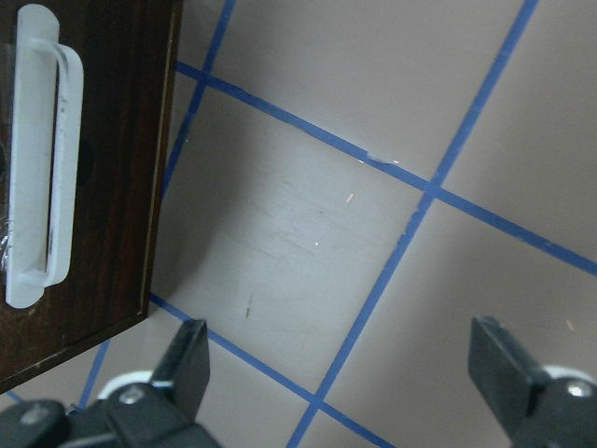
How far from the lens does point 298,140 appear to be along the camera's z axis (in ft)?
1.31

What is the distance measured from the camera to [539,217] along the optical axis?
0.35 metres

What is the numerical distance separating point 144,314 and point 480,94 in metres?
0.39

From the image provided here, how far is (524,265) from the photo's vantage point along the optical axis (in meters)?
0.36

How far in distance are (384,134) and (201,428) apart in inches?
12.95

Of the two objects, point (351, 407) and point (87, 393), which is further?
point (87, 393)

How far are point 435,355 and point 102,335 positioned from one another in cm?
30.8

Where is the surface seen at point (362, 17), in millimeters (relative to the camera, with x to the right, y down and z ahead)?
(48, -174, 370)

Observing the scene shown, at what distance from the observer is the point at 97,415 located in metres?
0.10

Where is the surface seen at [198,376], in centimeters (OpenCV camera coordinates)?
(-3.2, 4.6, 13.1)

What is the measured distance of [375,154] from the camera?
0.38 m

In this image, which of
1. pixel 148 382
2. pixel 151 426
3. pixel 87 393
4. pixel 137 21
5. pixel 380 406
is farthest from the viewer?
pixel 87 393

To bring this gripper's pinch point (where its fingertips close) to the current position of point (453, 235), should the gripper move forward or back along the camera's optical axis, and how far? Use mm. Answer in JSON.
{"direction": "forward", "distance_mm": 212}

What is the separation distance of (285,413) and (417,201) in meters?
0.25

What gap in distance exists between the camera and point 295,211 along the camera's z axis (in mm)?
411

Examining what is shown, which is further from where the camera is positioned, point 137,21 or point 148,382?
point 137,21

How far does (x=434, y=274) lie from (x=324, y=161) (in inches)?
5.49

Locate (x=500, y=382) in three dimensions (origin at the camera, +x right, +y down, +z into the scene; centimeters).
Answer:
(5.4, 4.4, 12.1)

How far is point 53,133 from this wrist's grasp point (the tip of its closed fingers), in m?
0.24

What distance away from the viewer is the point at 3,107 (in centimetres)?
26.9

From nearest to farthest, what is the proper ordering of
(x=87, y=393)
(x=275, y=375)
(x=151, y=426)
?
(x=151, y=426)
(x=275, y=375)
(x=87, y=393)

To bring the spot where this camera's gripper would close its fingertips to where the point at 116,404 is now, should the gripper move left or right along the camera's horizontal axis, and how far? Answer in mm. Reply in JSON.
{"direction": "left", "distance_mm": 53}

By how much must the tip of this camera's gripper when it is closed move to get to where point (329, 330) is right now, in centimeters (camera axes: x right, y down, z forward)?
(1.1, 6.5, 25.8)

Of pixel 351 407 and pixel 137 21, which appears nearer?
pixel 137 21

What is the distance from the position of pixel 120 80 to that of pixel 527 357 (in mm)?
358

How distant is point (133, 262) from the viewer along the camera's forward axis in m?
0.43

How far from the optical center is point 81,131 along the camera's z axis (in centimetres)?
33.4
